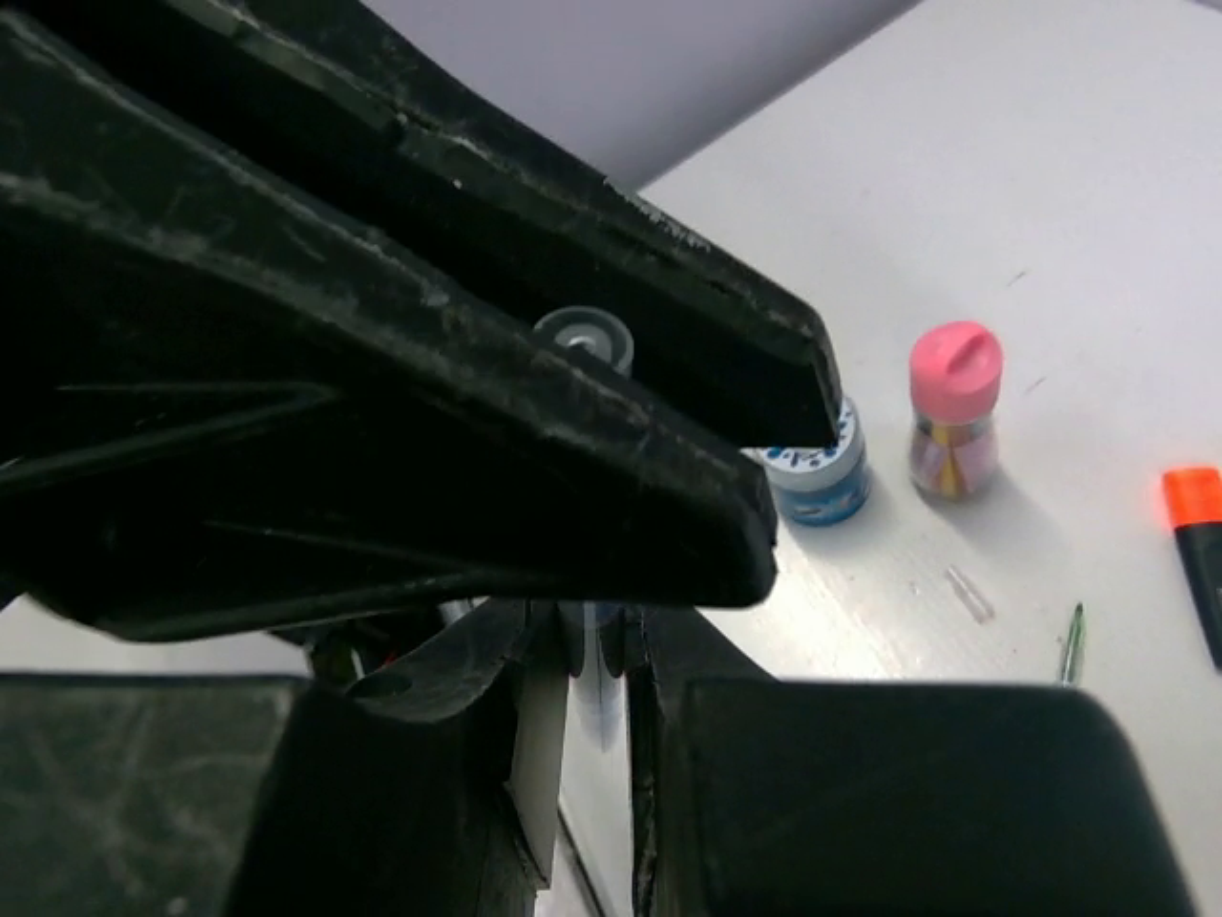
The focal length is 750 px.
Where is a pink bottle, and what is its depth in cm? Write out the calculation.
Pixel: (957, 362)
Edges: (915, 410), (991, 410)
Size in the image = 991 - 915 = 76 px
Physical size ~ 3.5 cm
Distance = focal length * physical size / size in the image = 750 * 3.5 / 76 = 34.5 cm
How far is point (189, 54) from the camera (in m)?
0.062
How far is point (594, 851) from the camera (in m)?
0.421
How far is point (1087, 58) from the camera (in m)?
0.578
